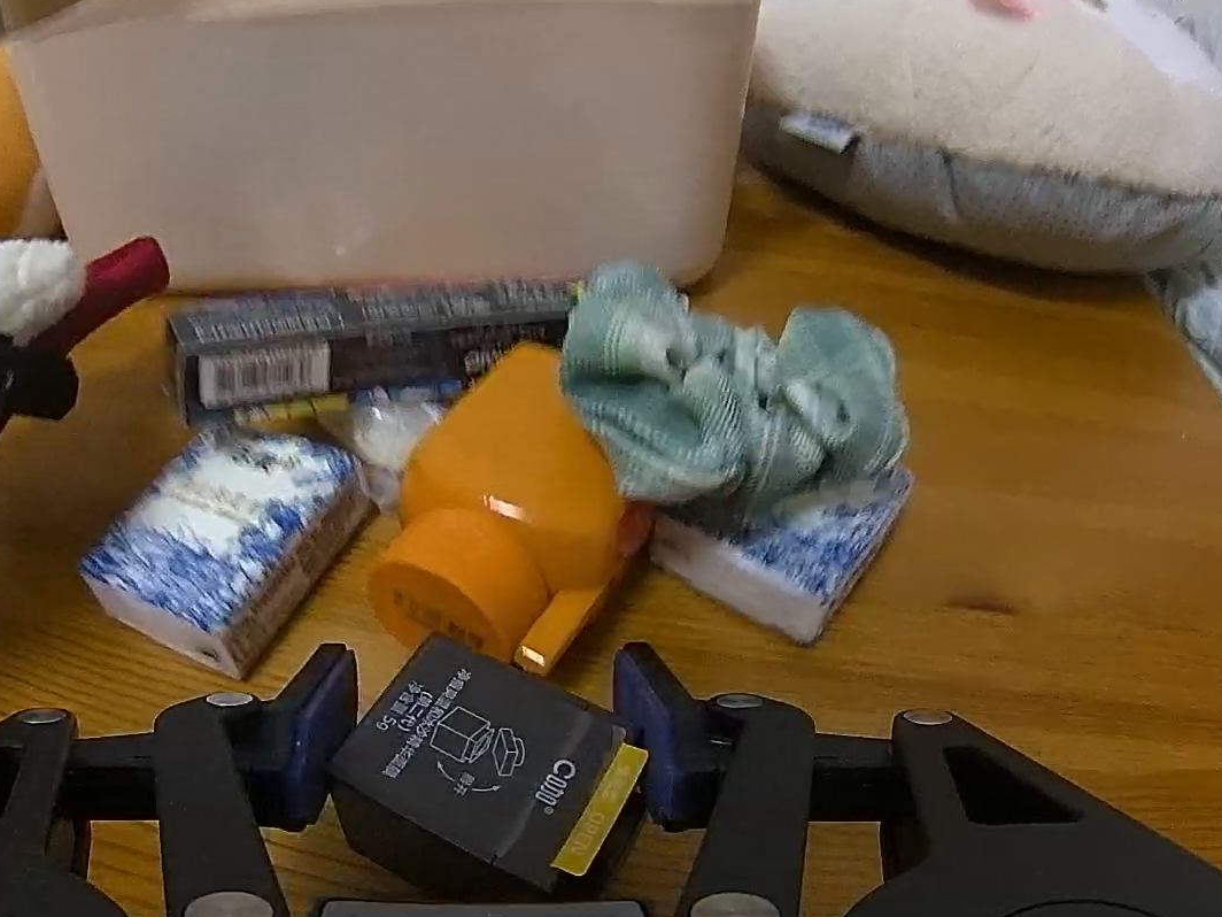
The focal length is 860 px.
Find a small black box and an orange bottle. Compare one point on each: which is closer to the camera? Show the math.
Small black box: pixel (480, 784), depth: about 10.4 cm
Orange bottle: pixel (519, 530), depth: about 17.8 cm
Depths: 10.4 < 17.8
Answer: small black box
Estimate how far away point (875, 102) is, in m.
0.305
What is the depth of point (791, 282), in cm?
33.0
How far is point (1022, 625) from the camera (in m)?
0.190
